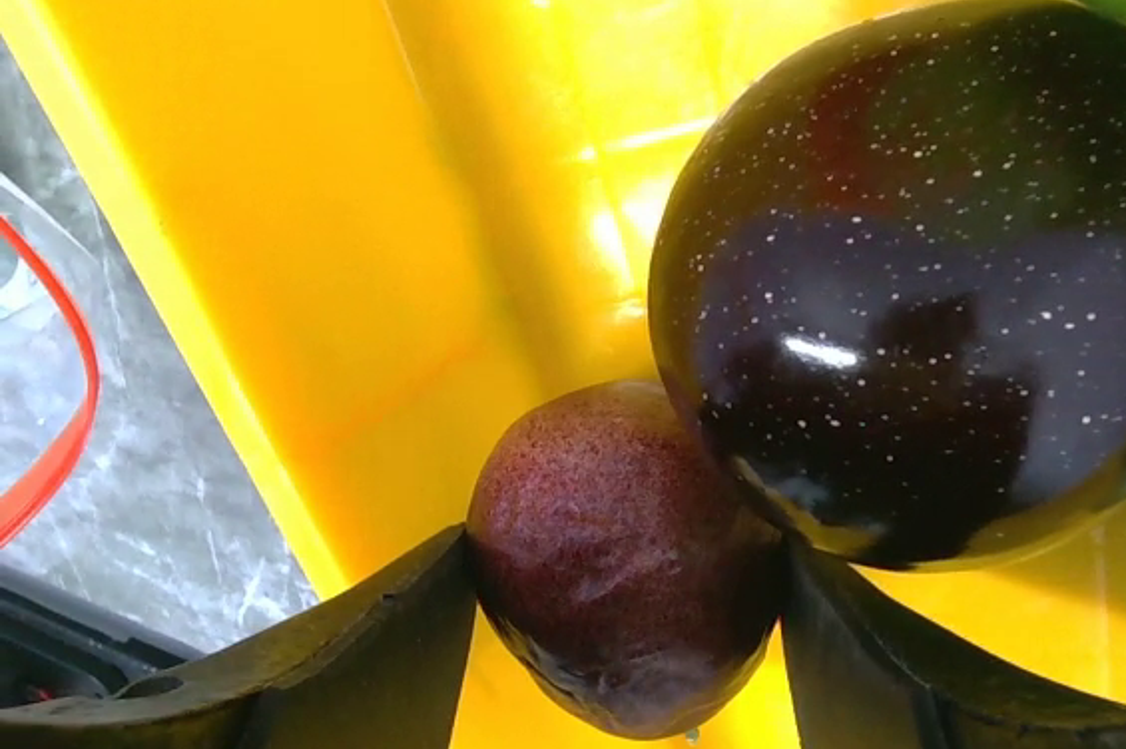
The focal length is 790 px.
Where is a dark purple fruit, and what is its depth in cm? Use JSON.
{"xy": [953, 255], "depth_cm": 7.6}
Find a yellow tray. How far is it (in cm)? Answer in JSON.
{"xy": [383, 190], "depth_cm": 13.1}
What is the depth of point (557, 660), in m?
0.12
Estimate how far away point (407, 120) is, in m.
0.14
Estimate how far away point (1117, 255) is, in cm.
7.2
